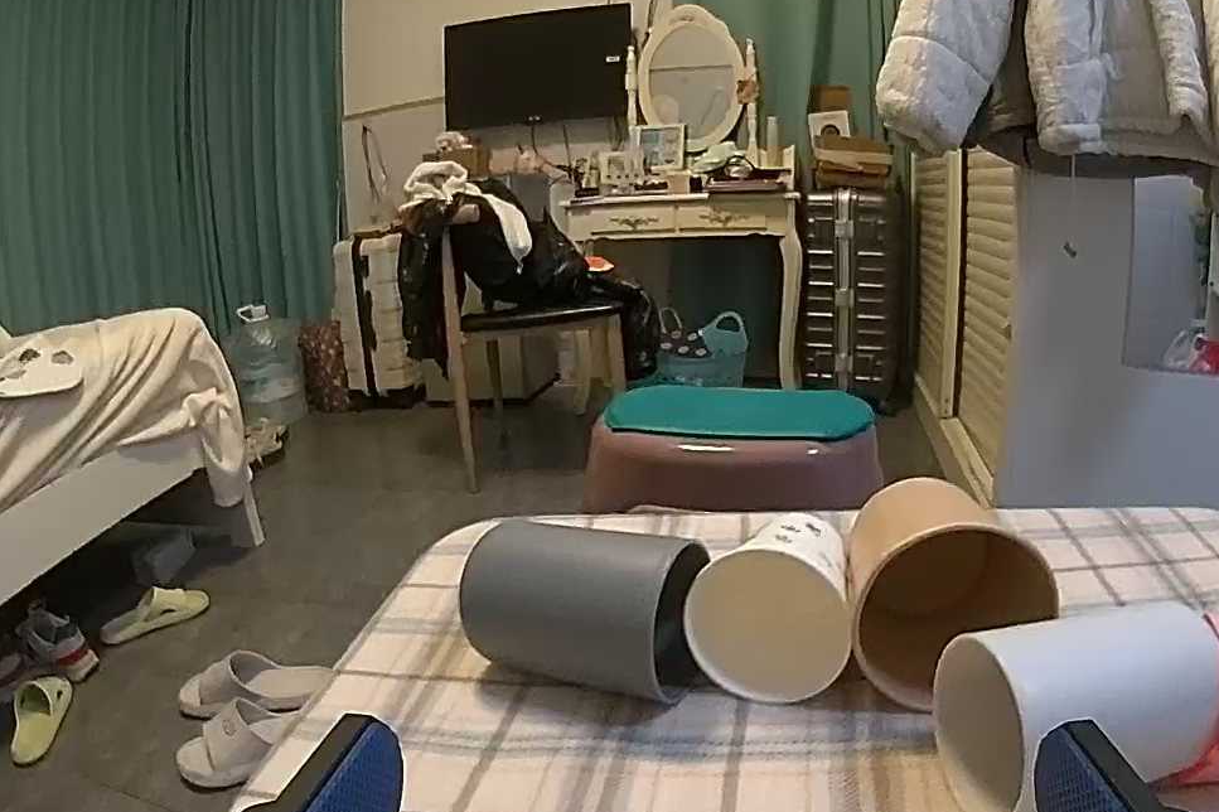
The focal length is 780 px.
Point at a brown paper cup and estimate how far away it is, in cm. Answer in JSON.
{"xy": [939, 591], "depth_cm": 38.0}
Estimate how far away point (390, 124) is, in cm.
271.1
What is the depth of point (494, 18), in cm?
248.3
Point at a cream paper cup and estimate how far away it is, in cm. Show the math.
Position in the image: (772, 618)
Endpoints: (684, 622), (850, 601)
Apparent span = √((850 - 684)² + (622 - 601)²) = 167 px
Real span ≈ 7.3 cm
Depth = focal length · real span / apparent span = 780 · 7.3 / 167 = 34.1 cm
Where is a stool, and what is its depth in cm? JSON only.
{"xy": [731, 448], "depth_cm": 81.0}
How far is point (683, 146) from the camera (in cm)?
251.0
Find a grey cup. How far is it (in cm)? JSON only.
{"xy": [574, 605], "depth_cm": 31.5}
